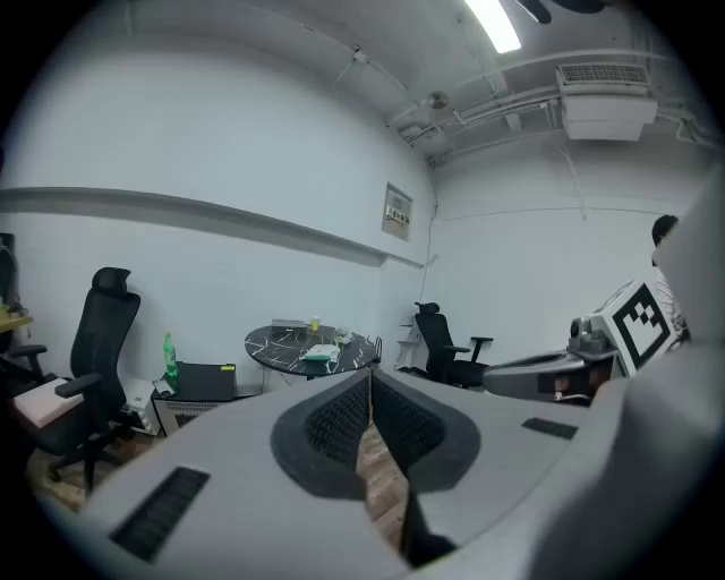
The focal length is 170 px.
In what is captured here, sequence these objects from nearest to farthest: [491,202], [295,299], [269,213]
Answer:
1. [269,213]
2. [295,299]
3. [491,202]

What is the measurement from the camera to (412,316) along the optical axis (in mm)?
2233

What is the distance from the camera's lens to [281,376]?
4.188 feet

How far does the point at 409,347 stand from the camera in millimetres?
2202

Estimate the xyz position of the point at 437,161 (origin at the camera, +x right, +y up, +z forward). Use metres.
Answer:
(1.074, 1.912, 2.125)

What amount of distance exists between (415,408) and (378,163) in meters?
2.026

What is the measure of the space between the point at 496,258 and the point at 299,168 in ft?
6.827

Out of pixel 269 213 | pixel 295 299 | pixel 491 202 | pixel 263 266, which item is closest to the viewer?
pixel 269 213

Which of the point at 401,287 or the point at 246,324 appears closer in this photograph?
the point at 246,324

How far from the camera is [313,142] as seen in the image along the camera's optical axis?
110.5 cm

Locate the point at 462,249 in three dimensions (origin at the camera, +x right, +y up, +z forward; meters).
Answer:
(1.180, 0.469, 1.915)

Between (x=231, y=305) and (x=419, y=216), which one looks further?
(x=419, y=216)

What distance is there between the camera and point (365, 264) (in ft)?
5.838

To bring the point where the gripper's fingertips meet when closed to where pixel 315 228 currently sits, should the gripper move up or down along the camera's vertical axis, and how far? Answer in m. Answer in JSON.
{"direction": "up", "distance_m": 0.507}

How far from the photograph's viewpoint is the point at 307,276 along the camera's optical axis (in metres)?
1.384

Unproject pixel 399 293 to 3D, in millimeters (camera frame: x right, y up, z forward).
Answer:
(392, -72, 2018)

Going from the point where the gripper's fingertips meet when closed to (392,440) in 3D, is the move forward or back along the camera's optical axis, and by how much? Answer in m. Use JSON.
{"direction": "back", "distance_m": 0.032}

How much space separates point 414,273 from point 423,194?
110.8 cm

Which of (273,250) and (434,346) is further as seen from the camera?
(434,346)

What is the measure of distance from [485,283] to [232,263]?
2349 millimetres

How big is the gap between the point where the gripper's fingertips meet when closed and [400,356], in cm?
226.6

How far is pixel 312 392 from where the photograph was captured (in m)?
0.077

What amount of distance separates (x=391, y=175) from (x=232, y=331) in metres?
2.107

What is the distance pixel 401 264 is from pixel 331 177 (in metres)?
1.203

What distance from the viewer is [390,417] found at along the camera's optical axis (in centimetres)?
8.2

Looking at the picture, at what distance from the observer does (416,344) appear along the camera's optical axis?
220.6 cm

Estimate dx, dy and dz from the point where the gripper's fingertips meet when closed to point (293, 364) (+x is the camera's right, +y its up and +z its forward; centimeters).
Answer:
(-33.0, -28.7, 58.0)
